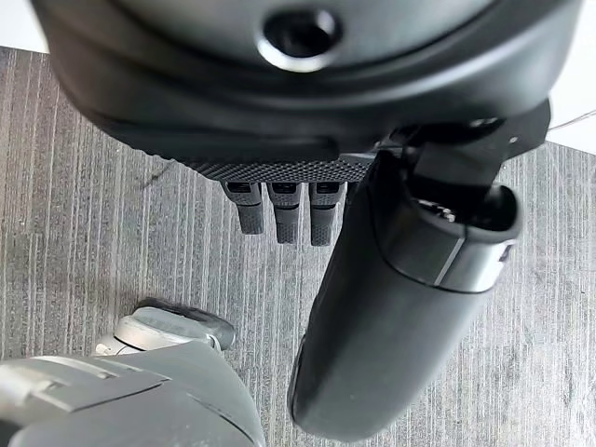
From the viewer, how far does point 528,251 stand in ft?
2.622

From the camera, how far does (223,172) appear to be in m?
0.095

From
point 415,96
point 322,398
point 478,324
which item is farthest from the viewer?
point 478,324

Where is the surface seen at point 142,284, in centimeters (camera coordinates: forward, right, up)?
(56.1, -33.6, -9.7)

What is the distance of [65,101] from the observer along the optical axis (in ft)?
1.794

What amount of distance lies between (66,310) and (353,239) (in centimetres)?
68.0

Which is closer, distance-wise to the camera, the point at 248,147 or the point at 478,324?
the point at 248,147

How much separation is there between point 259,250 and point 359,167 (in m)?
0.536

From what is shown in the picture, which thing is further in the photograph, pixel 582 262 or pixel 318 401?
pixel 582 262

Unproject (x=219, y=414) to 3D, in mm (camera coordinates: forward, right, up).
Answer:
(183, -60, -116)

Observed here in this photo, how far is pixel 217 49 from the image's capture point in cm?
4.2

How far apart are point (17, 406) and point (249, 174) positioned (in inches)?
6.58

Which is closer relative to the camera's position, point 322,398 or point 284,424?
point 322,398

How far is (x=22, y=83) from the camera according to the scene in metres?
0.534

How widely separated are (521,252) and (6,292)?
1.190m

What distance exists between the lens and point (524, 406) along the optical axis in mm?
769

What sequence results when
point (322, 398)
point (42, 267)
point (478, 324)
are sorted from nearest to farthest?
point (322, 398), point (42, 267), point (478, 324)

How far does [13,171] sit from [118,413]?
0.638 m

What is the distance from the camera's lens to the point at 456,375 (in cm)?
72.2

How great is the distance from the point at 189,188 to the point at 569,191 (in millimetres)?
1073

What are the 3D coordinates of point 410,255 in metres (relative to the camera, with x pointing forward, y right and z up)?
(0.060, 0.021, -0.004)

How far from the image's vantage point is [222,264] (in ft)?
1.934

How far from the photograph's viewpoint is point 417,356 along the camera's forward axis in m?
0.073
